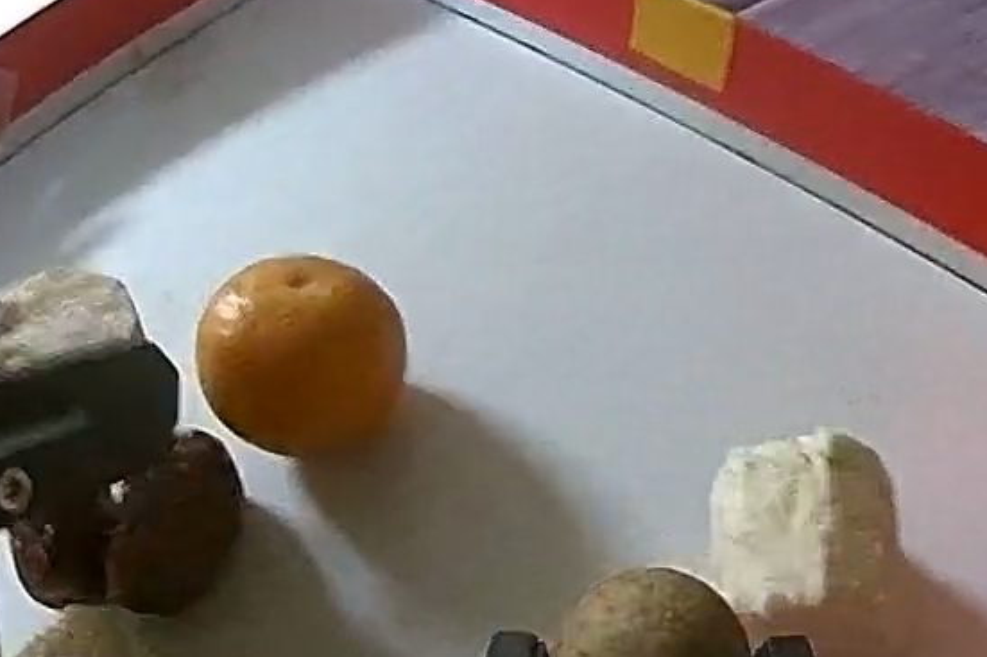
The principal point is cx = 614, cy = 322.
What translation vector, in meters, points from the camera to the white chunk? Axes: x right, y down, z forward. -> (0.022, 0.016, 0.140)
